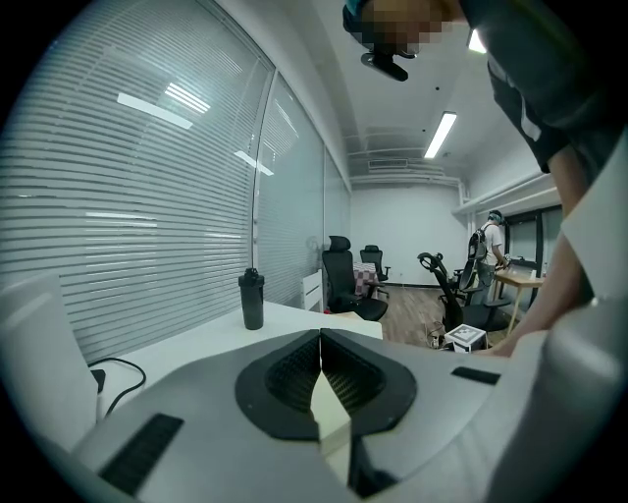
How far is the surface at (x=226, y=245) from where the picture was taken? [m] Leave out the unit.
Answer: 0.578
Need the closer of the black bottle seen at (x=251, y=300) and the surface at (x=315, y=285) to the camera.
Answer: black bottle seen at (x=251, y=300)
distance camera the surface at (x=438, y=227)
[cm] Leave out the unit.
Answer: 295.5
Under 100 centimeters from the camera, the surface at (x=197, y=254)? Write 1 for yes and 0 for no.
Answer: 1
